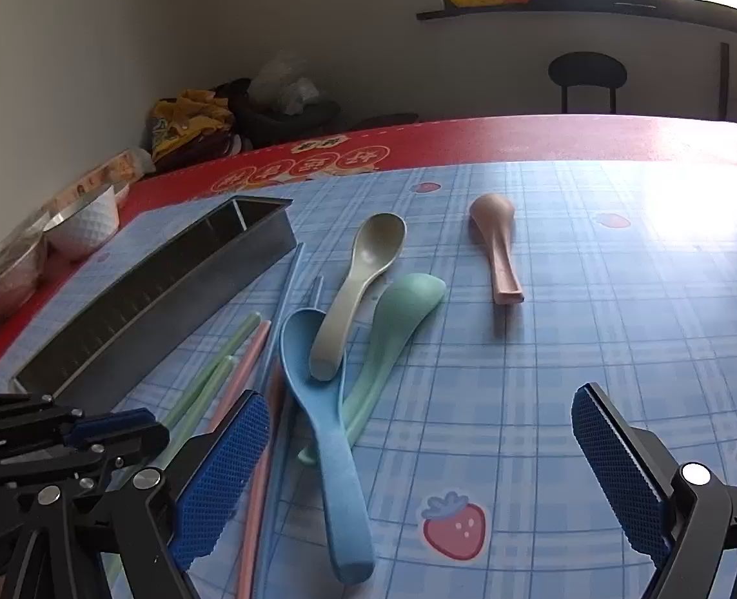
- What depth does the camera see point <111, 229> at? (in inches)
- 21.4 in
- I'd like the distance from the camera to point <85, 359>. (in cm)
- 28.0 cm
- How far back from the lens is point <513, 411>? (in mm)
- 168 mm
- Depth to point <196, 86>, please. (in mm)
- 1170 mm
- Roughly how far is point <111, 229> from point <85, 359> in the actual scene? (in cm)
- 35.4 cm
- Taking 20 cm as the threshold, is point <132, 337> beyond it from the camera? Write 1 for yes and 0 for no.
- 1
